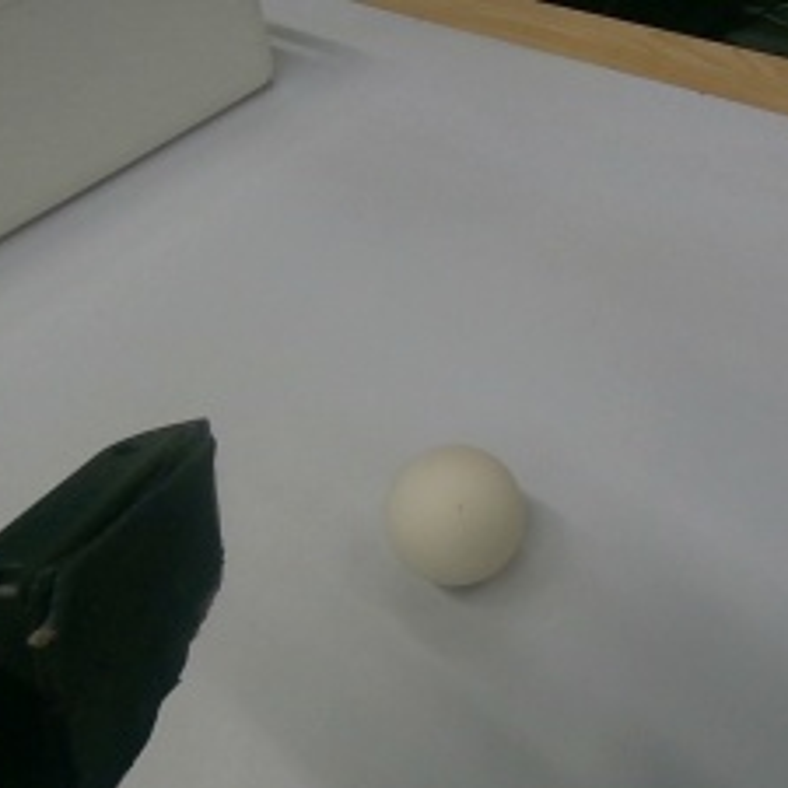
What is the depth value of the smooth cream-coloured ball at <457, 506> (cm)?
20.2
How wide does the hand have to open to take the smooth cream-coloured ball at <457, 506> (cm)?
3.7
